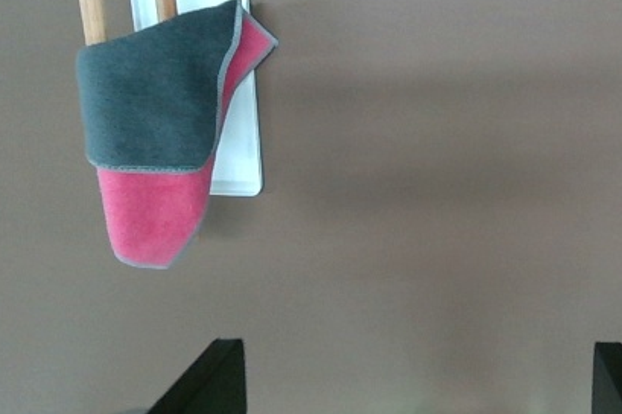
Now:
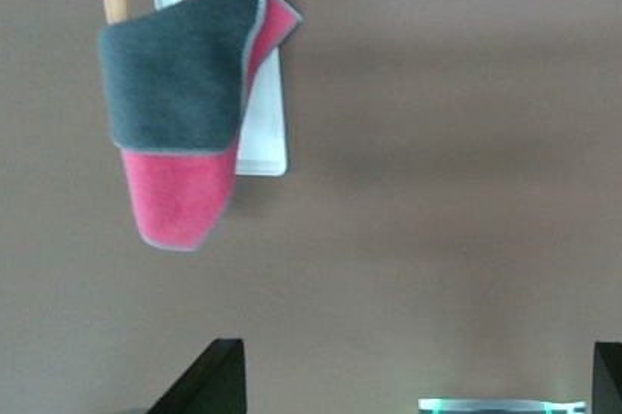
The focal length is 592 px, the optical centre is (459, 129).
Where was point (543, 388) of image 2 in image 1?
[518, 409]
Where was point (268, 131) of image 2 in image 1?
[243, 152]
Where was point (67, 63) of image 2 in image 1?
[46, 85]
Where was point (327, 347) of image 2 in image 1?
[301, 369]
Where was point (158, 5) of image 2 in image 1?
[137, 28]
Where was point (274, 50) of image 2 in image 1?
[250, 73]
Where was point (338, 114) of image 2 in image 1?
[312, 136]
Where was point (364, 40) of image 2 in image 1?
[338, 63]
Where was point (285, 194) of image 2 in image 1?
[259, 214]
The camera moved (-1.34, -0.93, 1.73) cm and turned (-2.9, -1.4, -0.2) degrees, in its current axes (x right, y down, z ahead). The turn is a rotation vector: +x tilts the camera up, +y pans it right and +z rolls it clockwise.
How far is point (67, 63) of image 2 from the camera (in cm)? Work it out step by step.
Match in image 1: (46, 85)
Lens distortion: small
With the camera's turn undone = (46, 85) rotated by (2.9, 1.4, 0.2) degrees = (65, 54)
Parallax in y = 54 − 63 = -9 px, too small to triangulate
Estimated depth ≈ 54.5 cm
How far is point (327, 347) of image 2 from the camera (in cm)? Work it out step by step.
Match in image 1: (301, 369)
Lens distortion: small
With the camera's turn undone = (301, 369) rotated by (2.9, 1.4, 0.2) degrees = (318, 333)
Parallax in y = 333 − 347 = -14 px
Pixels from centre = 333 − 129 = 204 px
Depth = (focal length × move down − pixels from centre × move ahead) ÷ parallax = (592 × (-0.93) − 204 × 1.73) ÷ (-14) = (-550.56 − 352.92) ÷ (-14) = -903.48 ÷ (-14) = 64.5 cm
